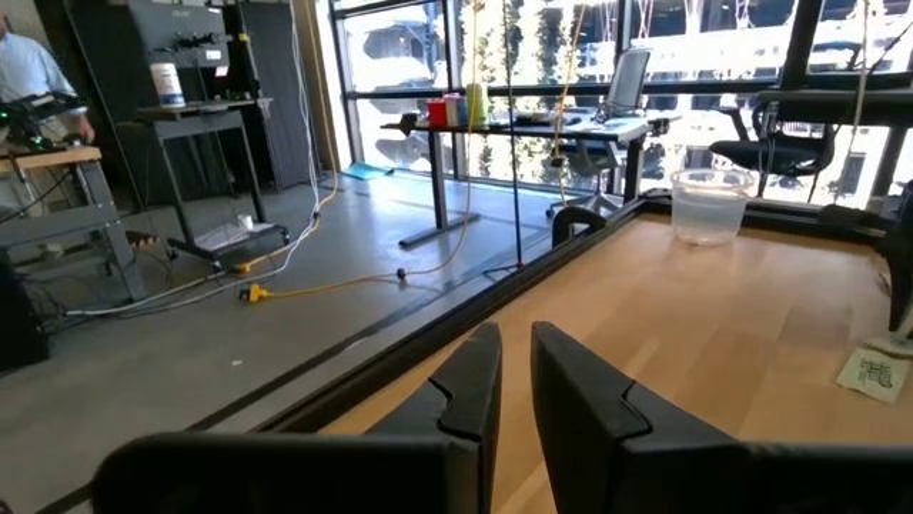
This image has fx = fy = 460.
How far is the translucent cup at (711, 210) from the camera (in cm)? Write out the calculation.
Actual span ≈ 10.3 cm
Edges: (711, 170), (711, 244)
Span in the image = 244 - 170 = 74 px
Depth = focal length * actual span / span in the image = 460 * 10.3 / 74 = 64.0 cm
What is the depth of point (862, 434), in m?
0.311
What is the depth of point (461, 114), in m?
2.355
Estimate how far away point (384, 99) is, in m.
4.381
